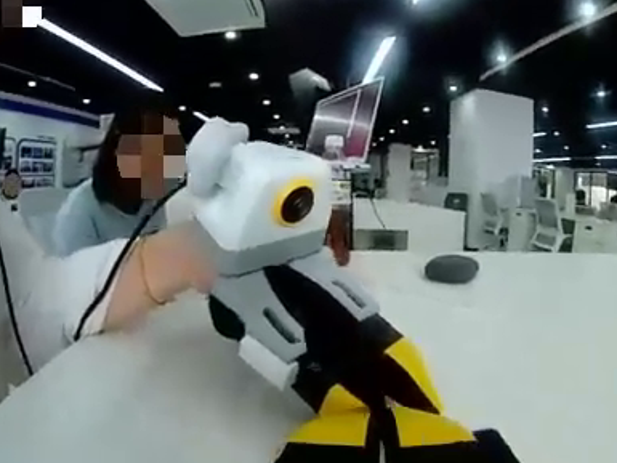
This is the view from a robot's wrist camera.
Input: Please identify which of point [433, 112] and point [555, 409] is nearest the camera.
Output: point [555, 409]
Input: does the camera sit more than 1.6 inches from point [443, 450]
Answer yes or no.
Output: yes
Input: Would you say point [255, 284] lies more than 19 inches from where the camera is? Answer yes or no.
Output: no
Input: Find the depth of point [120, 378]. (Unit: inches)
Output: 8.1
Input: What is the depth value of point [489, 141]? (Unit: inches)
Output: 161.2
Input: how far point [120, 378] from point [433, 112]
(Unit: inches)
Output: 227.7
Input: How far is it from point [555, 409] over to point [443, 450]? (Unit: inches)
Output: 5.7
